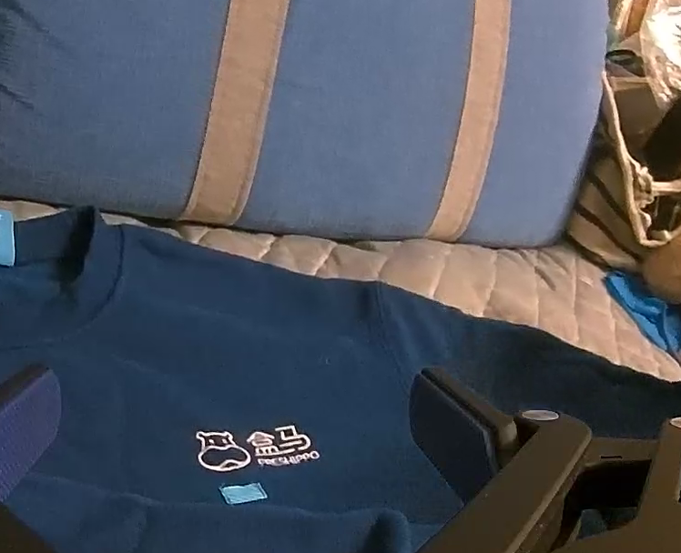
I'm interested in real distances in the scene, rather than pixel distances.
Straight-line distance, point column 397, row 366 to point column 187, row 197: eighteen centimetres.
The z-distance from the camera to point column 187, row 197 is forty-five centimetres.
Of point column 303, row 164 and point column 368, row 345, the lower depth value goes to point column 368, row 345.
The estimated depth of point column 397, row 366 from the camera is forty centimetres.
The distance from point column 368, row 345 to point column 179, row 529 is nineteen centimetres.
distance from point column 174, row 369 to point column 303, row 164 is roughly twenty-one centimetres
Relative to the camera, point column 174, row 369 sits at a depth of thirty-three centimetres.
